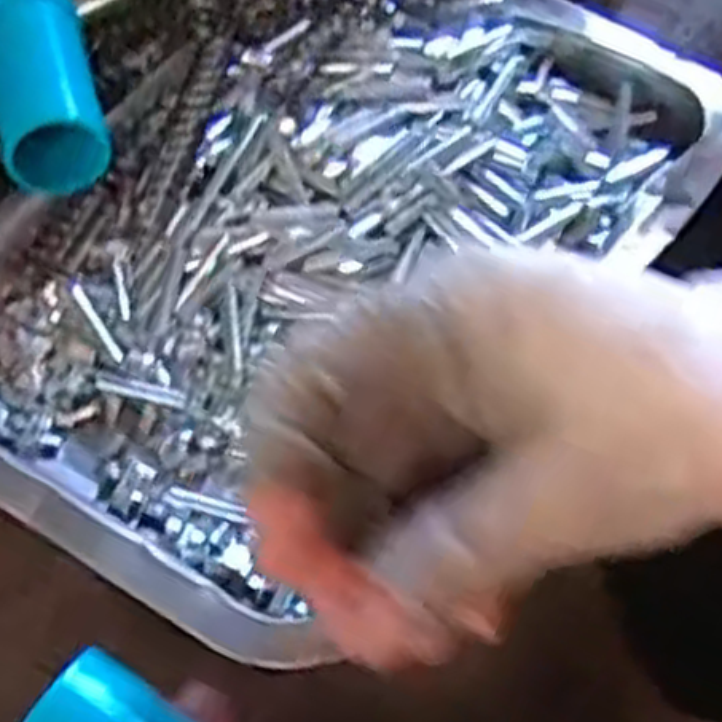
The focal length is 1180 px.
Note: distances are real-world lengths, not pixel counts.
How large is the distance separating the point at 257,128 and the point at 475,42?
0.275ft

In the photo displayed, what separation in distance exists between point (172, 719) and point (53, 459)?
128 mm

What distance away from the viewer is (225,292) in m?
0.364

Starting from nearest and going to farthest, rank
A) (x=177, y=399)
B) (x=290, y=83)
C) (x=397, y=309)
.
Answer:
(x=397, y=309), (x=177, y=399), (x=290, y=83)

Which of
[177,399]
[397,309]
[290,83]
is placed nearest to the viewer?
[397,309]

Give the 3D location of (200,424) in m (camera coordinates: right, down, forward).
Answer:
(-0.047, 0.019, 0.347)

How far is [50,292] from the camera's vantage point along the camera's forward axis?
37.3 cm

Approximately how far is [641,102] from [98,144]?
0.180 meters

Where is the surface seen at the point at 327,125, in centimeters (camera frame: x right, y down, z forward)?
(-1.1, -7.4, 38.2)

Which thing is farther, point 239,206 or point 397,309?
point 239,206

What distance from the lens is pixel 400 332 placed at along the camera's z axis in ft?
0.762

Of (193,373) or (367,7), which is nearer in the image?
(193,373)

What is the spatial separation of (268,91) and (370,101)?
1.28 inches

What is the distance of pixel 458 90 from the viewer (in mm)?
397

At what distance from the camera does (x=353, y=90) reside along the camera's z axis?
15.37 inches

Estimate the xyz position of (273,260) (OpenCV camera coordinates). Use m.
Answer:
(-0.027, -0.030, 0.367)

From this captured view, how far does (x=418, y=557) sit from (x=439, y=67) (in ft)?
0.730

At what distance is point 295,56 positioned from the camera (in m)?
0.398

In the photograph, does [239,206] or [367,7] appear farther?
[367,7]

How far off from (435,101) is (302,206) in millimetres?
58

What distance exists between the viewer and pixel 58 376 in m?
0.356

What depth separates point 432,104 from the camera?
389 mm

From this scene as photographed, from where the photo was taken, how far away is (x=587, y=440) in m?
0.231
